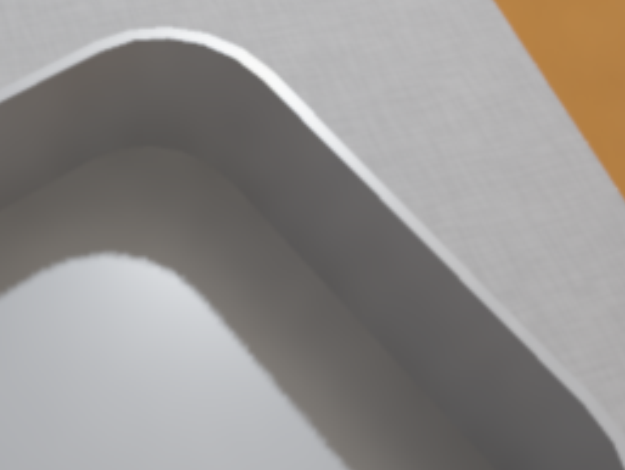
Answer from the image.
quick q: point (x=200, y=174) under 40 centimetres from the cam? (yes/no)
no
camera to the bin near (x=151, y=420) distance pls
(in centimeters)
45.8 centimetres
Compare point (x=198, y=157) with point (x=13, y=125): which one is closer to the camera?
point (x=13, y=125)
